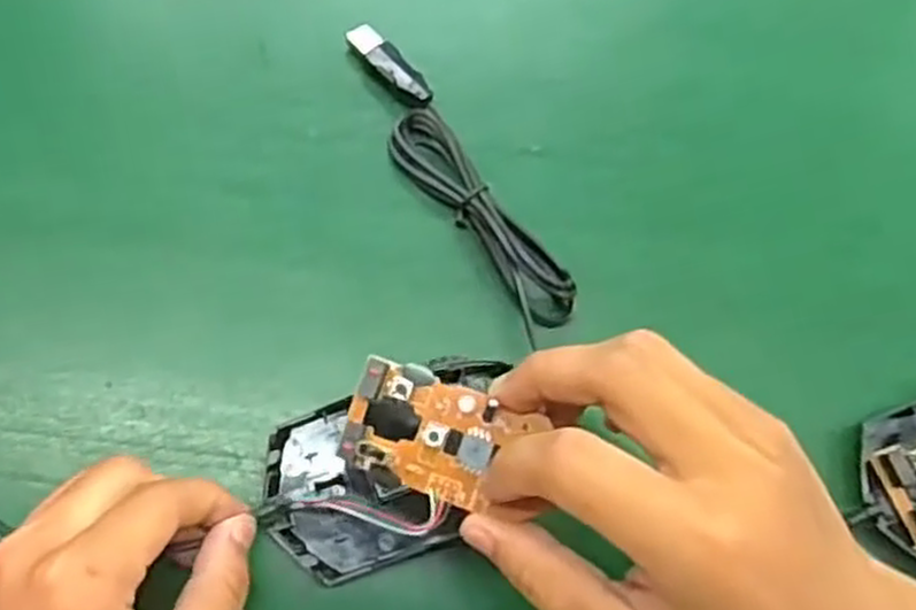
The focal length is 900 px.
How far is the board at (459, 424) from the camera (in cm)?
28.5
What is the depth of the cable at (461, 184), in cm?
36.4
